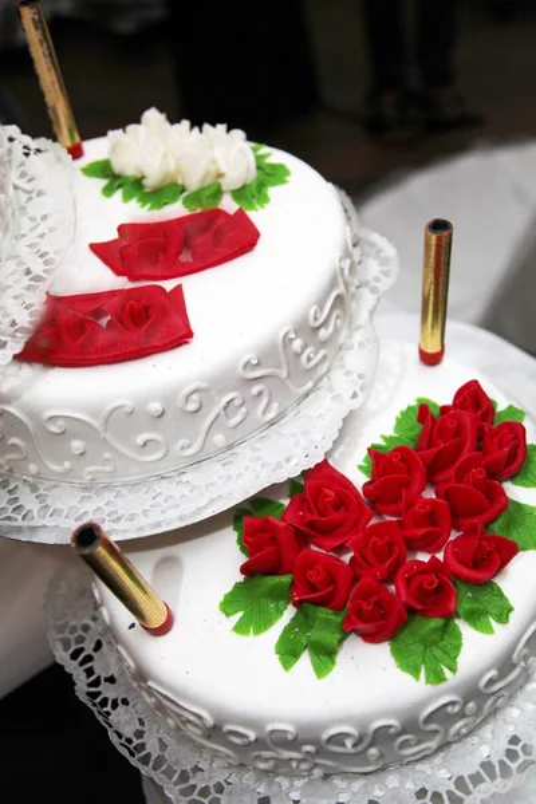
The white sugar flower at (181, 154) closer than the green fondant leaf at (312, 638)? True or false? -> false
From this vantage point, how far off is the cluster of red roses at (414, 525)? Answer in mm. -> 760mm
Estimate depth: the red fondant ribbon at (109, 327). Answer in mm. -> 771mm
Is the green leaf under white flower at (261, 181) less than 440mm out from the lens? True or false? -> false
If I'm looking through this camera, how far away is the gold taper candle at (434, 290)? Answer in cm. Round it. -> 85cm
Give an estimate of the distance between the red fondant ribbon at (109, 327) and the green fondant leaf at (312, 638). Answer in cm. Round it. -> 23cm
